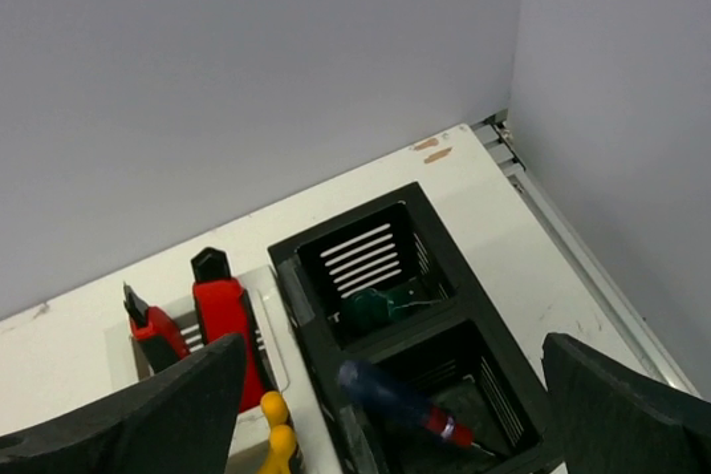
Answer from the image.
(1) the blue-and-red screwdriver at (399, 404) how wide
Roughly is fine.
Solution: 2 cm.
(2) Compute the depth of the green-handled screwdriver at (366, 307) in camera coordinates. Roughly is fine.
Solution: 37 cm.
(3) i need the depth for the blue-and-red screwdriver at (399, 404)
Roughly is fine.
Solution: 27 cm.
